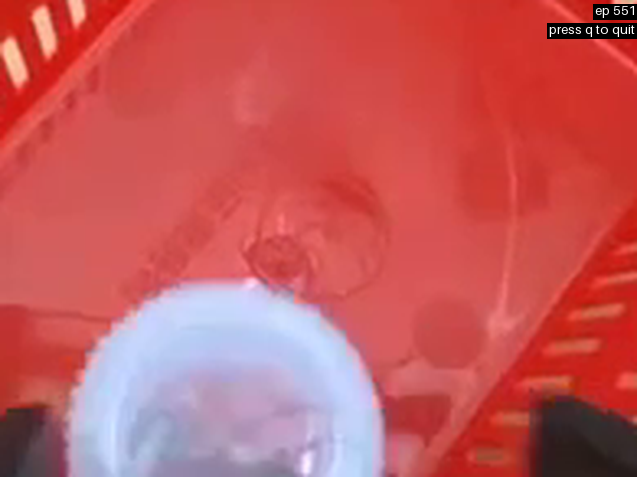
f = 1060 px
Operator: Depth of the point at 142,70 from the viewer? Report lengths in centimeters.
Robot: 17.3
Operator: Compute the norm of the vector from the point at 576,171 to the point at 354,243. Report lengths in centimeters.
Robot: 4.1
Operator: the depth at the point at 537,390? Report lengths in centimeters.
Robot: 16.4
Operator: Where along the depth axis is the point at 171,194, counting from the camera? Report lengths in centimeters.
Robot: 17.0
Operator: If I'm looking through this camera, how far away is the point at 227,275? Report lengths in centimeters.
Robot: 16.9
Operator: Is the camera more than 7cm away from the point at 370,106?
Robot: yes
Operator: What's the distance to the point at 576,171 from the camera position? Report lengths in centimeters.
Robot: 18.5
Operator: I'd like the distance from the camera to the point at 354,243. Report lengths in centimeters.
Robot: 17.4
